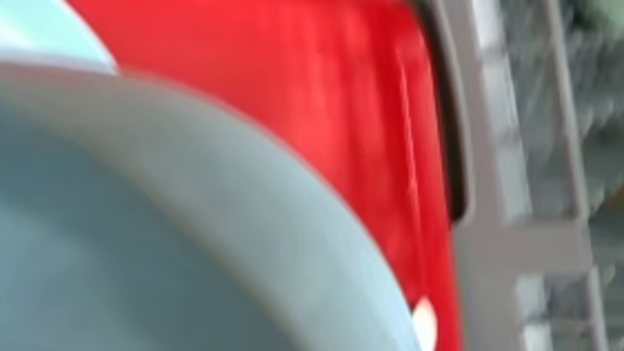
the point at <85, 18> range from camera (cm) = 27.8
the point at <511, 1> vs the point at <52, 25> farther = point at <511, 1>
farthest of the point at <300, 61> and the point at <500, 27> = point at <500, 27>
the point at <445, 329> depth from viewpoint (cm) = 45.2
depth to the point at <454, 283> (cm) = 46.5
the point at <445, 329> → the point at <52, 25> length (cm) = 30.1
